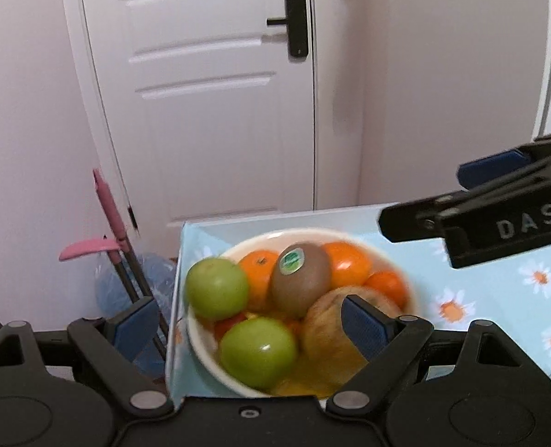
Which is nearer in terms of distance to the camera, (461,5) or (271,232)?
(271,232)

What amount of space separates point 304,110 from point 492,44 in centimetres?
77.8

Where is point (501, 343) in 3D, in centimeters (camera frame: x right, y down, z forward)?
(6.5, 3.4, 7.8)

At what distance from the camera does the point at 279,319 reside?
269 millimetres

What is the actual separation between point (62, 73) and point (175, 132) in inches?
18.34

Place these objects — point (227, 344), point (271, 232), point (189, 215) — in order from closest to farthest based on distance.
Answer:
point (227, 344), point (271, 232), point (189, 215)

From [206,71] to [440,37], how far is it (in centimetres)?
75.5

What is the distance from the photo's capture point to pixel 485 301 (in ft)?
1.036

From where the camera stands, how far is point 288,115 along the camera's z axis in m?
1.204

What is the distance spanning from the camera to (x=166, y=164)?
124.8 cm

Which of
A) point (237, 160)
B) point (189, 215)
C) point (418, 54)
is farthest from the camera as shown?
point (189, 215)

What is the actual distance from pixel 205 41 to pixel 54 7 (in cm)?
53.3

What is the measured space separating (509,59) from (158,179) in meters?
1.207

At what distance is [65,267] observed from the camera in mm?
866

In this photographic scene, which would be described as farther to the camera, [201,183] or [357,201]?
[357,201]

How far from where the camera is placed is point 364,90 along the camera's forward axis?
1.179 meters

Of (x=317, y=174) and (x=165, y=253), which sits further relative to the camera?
(x=165, y=253)

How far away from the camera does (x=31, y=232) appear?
2.302ft

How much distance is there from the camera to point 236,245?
0.388 meters

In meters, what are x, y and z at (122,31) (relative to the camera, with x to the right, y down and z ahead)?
(-0.501, -0.649, 0.936)

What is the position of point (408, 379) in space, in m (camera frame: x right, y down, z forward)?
(0.034, 0.039, 0.075)

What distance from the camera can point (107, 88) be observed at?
104.1cm

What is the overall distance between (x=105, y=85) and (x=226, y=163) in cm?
54.4
